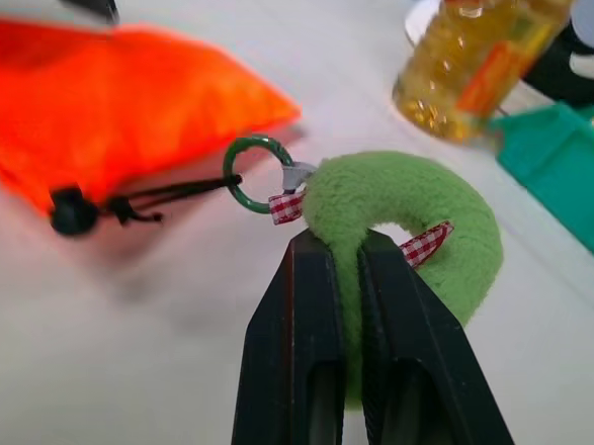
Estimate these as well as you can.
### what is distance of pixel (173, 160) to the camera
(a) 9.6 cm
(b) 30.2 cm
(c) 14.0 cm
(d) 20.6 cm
d

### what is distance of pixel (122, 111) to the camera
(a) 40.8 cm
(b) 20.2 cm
b

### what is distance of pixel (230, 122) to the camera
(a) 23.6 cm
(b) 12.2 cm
a

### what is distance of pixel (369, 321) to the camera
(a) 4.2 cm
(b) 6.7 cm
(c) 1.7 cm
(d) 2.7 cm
b

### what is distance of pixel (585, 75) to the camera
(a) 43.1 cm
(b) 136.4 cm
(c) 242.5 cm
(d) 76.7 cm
a

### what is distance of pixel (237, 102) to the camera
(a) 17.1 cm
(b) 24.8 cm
b

